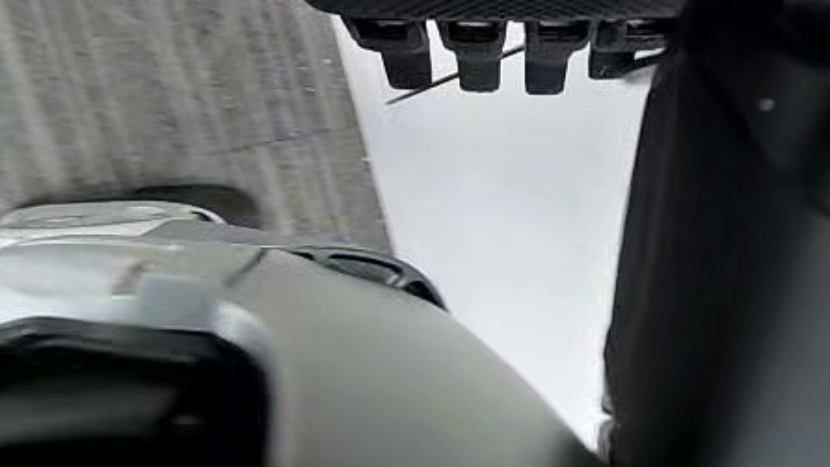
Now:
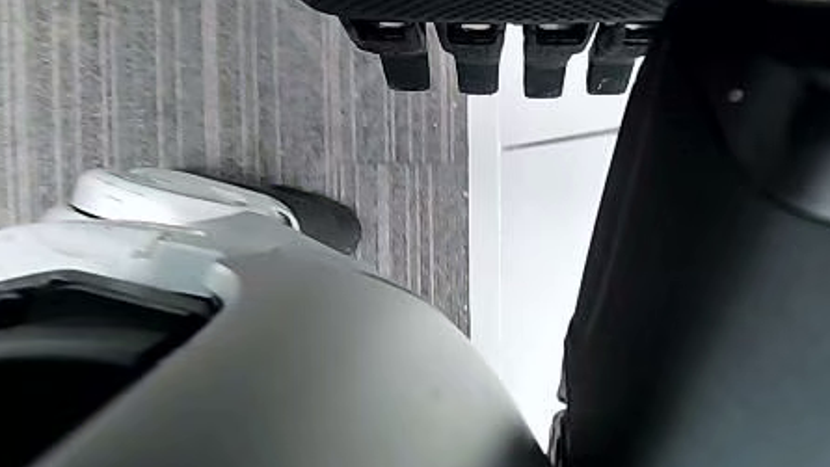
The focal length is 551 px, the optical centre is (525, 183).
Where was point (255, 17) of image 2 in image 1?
[56, 8]
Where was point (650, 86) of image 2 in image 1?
on the gripper
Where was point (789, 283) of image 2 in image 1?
moved
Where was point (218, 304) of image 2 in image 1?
on the gripper
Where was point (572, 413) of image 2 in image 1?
on the gripper
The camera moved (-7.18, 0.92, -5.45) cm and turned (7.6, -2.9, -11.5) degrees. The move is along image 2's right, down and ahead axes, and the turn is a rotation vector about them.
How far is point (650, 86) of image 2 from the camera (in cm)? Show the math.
In image 1: it moves with the camera, so can't triangulate
Depth by eye ≈ 5.4 cm
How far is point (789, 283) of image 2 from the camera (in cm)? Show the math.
In image 1: it moved, so can't triangulate
Depth by eye ≈ 4.7 cm
